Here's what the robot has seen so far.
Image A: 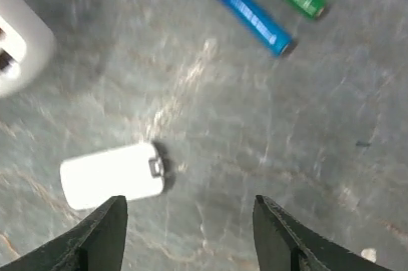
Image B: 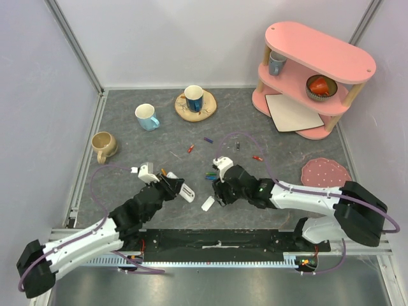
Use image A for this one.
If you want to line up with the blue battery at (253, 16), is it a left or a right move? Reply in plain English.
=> Right, no doubt.
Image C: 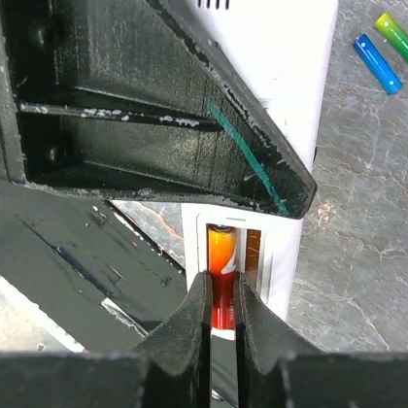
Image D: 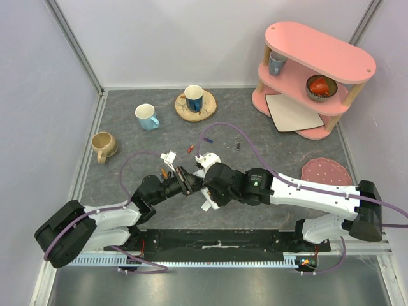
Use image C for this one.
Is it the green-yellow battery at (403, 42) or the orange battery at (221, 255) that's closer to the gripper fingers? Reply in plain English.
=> The orange battery is nearer.
